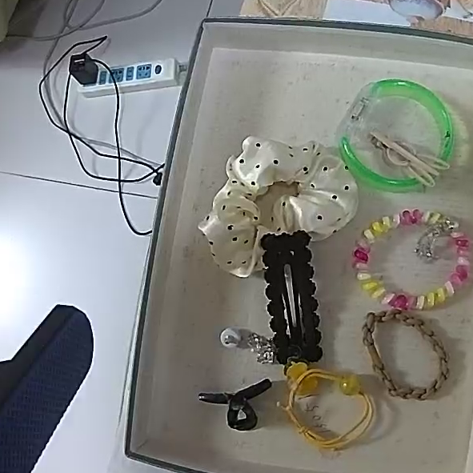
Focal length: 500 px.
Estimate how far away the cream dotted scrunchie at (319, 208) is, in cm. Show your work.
Actual size ≈ 6.0 cm
Opposite edges: (245, 141), (290, 232)
Apparent size = √((290 - 245)² + (232 - 141)²) = 102 px
Depth = focal length × actual size / apparent size = 500 × 6.0 / 102 = 29.4 cm
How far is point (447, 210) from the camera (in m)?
0.312
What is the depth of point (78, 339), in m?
0.097
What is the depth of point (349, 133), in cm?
32.1
